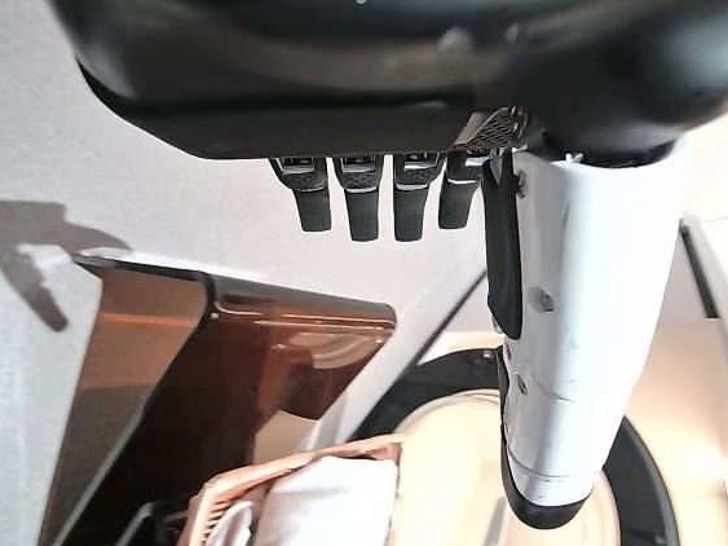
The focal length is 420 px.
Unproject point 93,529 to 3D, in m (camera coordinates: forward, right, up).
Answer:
(0.443, -0.278, -0.265)

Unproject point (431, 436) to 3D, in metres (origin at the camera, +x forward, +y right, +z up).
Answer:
(0.550, 0.089, -0.217)

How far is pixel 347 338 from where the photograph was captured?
493 mm

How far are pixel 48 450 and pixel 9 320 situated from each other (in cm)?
15.9

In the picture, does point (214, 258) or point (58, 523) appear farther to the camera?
point (214, 258)

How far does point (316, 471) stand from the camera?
1.163 ft

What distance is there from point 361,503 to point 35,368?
16.39 inches

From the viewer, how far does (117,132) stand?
23.48 inches

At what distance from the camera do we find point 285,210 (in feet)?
2.805

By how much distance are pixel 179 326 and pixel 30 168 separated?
0.325 metres

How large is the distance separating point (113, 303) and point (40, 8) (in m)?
0.385

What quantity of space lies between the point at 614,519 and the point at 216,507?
410mm

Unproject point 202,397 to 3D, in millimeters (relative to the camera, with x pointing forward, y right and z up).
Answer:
(399, -152, -117)

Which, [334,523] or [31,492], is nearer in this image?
[334,523]

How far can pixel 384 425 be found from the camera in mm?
593

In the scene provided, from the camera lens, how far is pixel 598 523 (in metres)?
0.444

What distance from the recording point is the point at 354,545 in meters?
0.327

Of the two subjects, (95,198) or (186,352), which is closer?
(186,352)

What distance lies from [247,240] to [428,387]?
419mm

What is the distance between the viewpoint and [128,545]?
37.0 centimetres

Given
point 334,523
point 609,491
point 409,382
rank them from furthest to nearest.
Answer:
1. point 409,382
2. point 609,491
3. point 334,523

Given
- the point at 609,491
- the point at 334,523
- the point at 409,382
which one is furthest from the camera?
the point at 409,382

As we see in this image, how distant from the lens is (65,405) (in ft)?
1.705
